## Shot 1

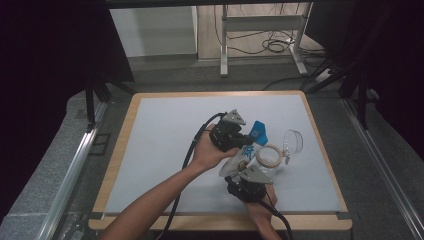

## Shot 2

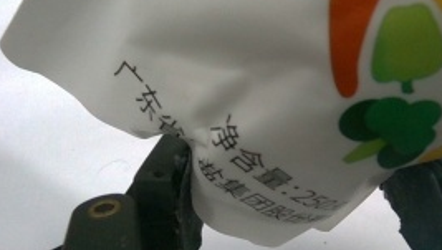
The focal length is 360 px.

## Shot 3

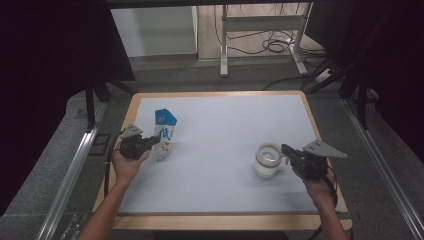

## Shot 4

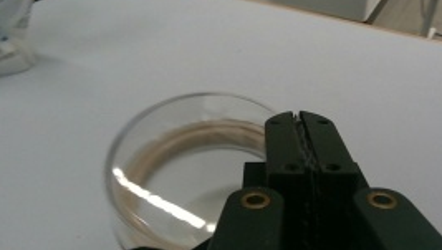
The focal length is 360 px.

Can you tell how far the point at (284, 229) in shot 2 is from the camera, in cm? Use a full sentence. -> The z-distance from the camera to the point at (284, 229) in shot 2 is 8.1 cm.
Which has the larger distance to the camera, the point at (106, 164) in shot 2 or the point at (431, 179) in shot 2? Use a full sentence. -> Of the point at (106, 164) in shot 2 and the point at (431, 179) in shot 2, the more distant from the viewpoint is the point at (106, 164) in shot 2.
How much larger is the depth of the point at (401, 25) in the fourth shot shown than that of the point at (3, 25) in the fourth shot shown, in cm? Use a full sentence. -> Behind the point at (3, 25) in the fourth shot shown, at a greater camera distance, sits the point at (401, 25) in the fourth shot shown, by 134.5 cm.
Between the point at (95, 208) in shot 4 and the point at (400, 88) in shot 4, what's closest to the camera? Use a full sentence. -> The point at (95, 208) in shot 4 and the point at (400, 88) in shot 4 differ in depth, and the closer of them is the point at (95, 208) in shot 4.
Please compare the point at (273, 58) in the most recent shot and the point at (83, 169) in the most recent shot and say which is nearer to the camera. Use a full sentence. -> From the camera's viewpoint, the closer of the point at (273, 58) in the most recent shot and the point at (83, 169) in the most recent shot is the point at (83, 169) in the most recent shot.
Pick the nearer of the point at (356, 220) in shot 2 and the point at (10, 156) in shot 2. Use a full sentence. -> For the point at (356, 220) in shot 2 versus the point at (10, 156) in shot 2, closer to the camera is the point at (356, 220) in shot 2.
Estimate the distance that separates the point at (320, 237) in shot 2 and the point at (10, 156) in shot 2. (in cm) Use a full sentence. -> A string stretched from the point at (320, 237) in shot 2 to the point at (10, 156) in shot 2 would measure 15.2 cm.
